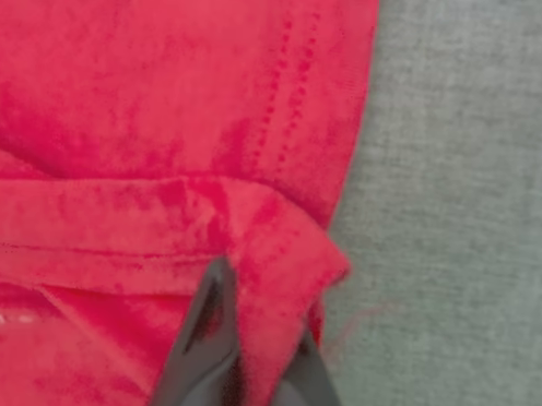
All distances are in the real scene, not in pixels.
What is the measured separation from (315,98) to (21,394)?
0.305ft

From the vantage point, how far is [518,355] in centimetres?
11.4

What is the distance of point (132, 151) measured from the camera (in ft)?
0.364

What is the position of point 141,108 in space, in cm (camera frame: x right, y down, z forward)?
(-2.7, -1.9, 11.0)

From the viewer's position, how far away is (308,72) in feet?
0.354

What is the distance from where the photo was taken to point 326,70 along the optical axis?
4.26 inches

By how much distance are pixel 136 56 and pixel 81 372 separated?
6.9 centimetres

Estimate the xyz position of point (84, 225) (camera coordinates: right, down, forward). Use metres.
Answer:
(-0.037, 0.004, 0.104)

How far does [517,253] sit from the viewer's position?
4.48 inches

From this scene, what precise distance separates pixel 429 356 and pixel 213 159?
62 mm

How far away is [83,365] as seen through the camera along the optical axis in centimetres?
11.4

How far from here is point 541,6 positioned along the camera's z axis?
4.48 inches

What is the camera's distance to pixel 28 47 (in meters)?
0.111

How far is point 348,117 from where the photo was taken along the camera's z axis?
0.360 feet

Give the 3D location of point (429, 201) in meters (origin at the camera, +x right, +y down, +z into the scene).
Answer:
(0.033, 0.000, 0.114)

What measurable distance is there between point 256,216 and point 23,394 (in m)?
0.070

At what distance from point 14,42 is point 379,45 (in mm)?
76

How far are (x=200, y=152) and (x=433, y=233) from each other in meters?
0.051
